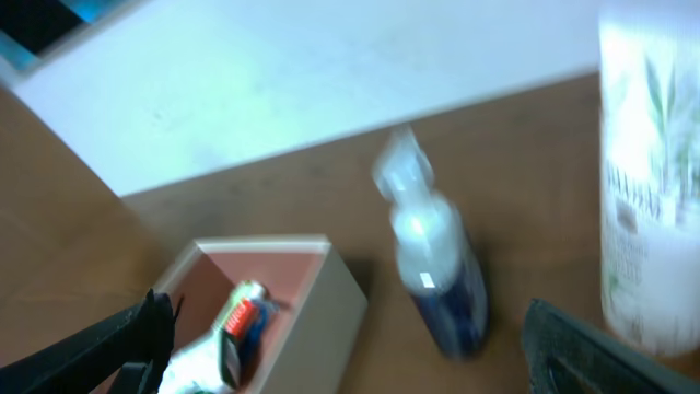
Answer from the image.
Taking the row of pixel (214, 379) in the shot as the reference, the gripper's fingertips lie above it.
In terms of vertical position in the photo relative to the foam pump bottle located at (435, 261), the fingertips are further down.
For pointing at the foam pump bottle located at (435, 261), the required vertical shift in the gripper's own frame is down.
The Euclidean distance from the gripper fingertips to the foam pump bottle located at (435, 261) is 147 mm.
